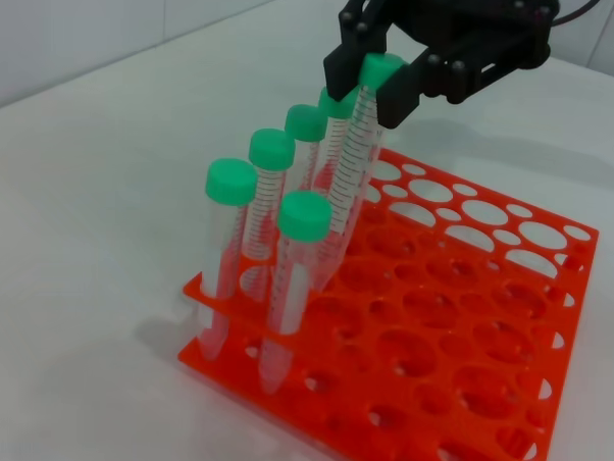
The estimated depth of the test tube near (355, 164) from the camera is 12.2 inches.
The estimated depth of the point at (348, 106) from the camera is 13.2 inches.
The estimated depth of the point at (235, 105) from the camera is 21.9 inches.
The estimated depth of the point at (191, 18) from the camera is 26.3 inches.
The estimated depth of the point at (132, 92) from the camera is 21.2 inches.
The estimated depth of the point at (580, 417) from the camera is 13.1 inches.
